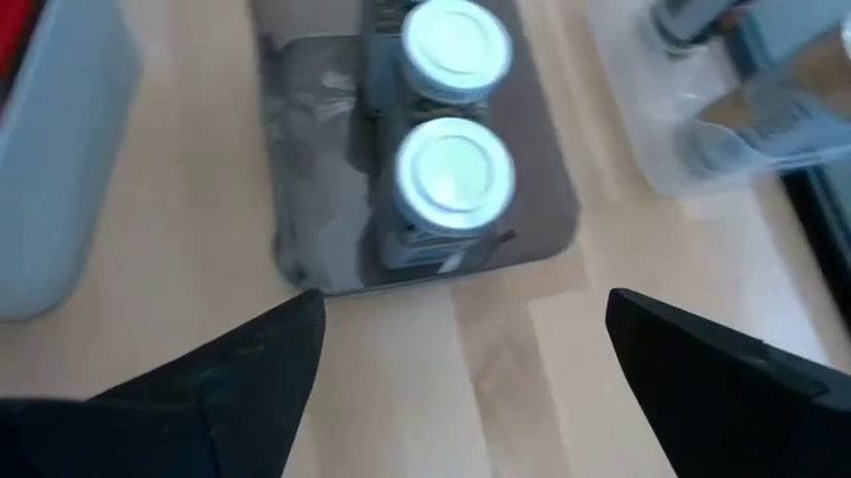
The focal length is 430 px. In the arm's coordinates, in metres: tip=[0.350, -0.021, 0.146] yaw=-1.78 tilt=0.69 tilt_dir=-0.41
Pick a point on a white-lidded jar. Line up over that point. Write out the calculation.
White-lidded jar: pixel (456, 40)
Spot straight below the gripper: (398, 351)
Error right in the picture ≈ 0.008 m
Error up in the picture ≈ 0.119 m
Picture right, in the arm's axes = (cos(yaw), sin(yaw)) = (cos(-1.78), sin(-1.78)) = (-0.208, -0.978)
Picture up, in the arm's axes = (-sin(yaw), cos(yaw)) = (0.978, -0.208)
Move = error right · picture right + error up · picture up = 0.008 · (-0.208, -0.978) + 0.119 · (0.978, -0.208) = (0.115, -0.033) m
Goal = tip + move = (0.350, -0.021) + (0.115, -0.033) = (0.465, -0.054) m
Length of the move = √(0.115² + (-0.033)²) = 0.120 m
Already lined up (within 0.02 m)? 0.120 ≥ 0.02, so no
